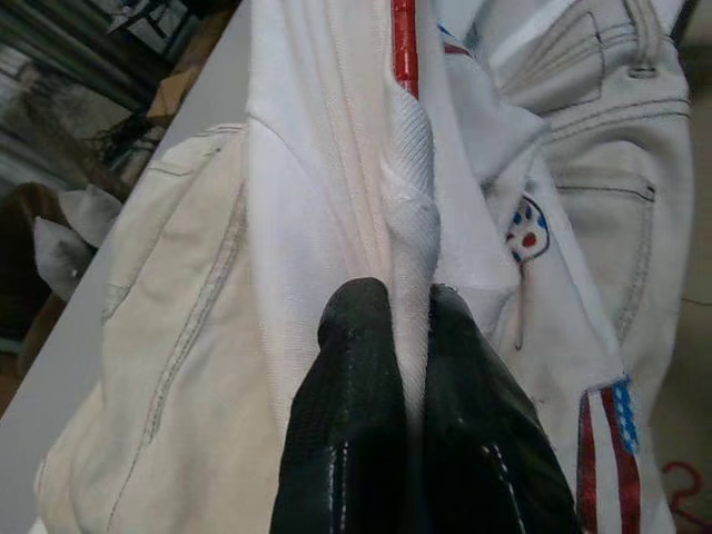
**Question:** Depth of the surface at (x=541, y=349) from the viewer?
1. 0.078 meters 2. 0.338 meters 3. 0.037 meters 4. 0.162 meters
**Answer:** 4

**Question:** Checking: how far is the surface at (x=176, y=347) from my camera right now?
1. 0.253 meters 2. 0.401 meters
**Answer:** 1

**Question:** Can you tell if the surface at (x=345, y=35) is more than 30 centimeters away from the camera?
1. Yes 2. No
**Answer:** 2

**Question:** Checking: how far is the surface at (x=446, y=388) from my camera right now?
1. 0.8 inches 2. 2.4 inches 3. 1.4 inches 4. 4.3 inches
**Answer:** 2

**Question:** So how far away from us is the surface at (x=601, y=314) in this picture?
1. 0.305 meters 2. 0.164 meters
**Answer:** 2

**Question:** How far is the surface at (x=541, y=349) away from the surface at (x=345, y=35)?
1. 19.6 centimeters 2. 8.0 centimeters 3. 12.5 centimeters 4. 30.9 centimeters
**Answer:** 3

